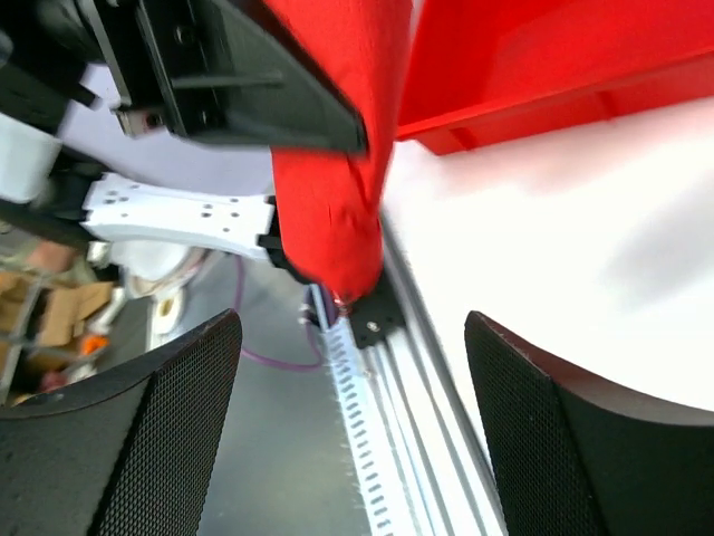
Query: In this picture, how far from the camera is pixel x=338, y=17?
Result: Looks like 13.3 cm.
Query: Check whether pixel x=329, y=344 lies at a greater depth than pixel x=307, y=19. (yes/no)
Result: yes
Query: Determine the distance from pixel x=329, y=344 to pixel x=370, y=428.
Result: Best guess: 12.5 cm.
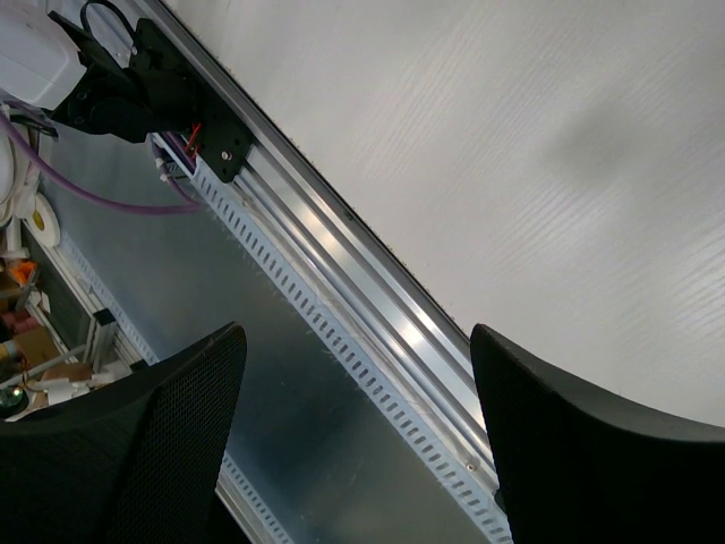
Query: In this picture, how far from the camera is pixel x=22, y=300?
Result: Looks like 348.4 cm.
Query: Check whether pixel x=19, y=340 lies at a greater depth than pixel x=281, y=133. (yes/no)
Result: yes
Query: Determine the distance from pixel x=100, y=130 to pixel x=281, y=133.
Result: Best guess: 16.1 cm.
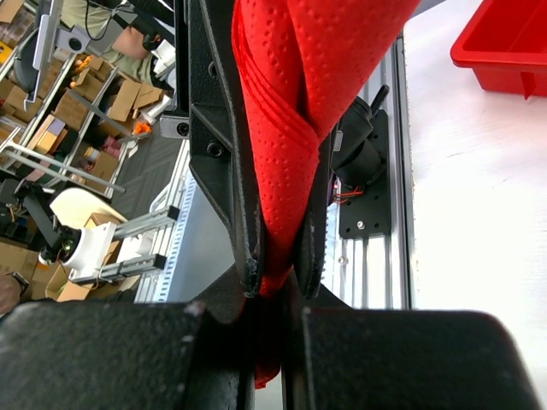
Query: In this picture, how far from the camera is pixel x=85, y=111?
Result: Looks like 365.6 cm.
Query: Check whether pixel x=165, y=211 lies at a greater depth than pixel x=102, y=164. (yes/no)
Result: no
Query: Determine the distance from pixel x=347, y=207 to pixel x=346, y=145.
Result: Best guess: 11.3 cm.
